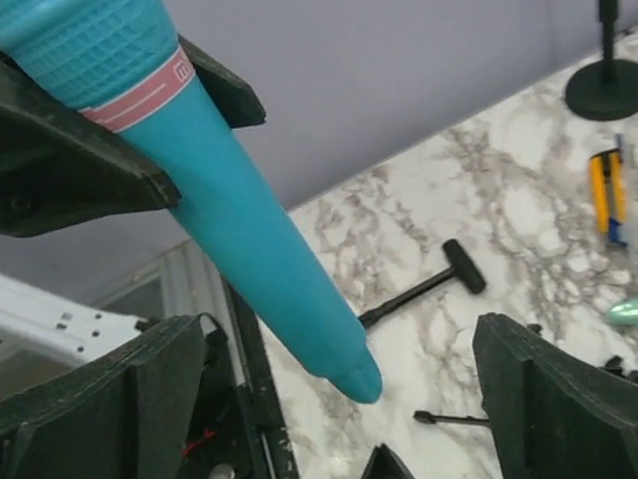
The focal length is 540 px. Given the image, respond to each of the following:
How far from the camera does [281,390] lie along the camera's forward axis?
0.605m

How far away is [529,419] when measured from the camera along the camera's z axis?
98mm

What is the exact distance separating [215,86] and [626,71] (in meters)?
0.677

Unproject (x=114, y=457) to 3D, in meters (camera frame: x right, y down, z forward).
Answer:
(-0.035, 0.038, 0.094)

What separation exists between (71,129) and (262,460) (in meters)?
0.482

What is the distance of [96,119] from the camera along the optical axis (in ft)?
0.522

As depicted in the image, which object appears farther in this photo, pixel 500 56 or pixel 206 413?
pixel 500 56

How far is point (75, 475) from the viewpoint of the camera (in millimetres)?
82

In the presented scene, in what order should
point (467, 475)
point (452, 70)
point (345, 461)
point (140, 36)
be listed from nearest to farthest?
point (140, 36) < point (467, 475) < point (345, 461) < point (452, 70)

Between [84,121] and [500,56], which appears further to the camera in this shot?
[500,56]

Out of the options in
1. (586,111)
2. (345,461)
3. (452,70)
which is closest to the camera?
(345,461)

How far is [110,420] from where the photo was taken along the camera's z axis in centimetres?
9.3

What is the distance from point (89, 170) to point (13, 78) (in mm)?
33

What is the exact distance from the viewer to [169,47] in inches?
6.09

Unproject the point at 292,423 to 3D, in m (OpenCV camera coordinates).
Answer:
(-0.028, 0.198, 0.575)

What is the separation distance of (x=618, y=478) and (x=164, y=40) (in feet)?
0.483

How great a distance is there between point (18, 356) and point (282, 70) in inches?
22.41

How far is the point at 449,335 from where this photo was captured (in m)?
0.563

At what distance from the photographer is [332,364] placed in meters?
0.225

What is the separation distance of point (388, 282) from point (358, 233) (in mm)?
96

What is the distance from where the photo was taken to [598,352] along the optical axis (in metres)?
0.489

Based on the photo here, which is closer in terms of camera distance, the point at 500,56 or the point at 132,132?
the point at 132,132

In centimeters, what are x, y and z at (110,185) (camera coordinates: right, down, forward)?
(-6.3, -1.6, 16.8)
